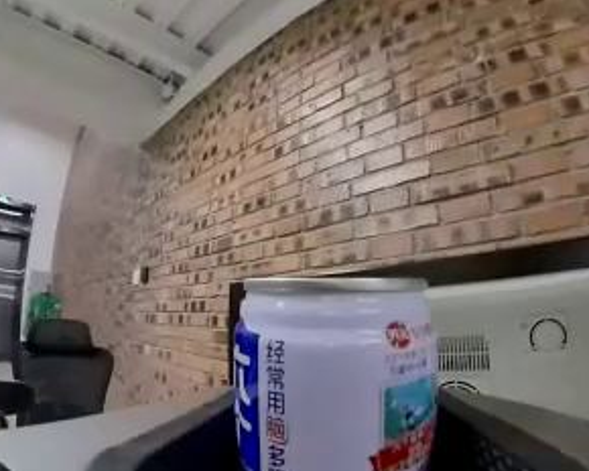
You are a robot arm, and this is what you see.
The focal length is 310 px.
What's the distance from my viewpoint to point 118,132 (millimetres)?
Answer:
Roughly 2224 mm
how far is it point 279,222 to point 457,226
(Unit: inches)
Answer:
Roughly 23.4 in
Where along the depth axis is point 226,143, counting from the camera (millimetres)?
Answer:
Roughly 1406 mm
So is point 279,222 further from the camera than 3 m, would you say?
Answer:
No
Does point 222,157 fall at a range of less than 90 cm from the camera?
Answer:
No
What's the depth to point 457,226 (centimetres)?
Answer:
Roughly 63.5 cm
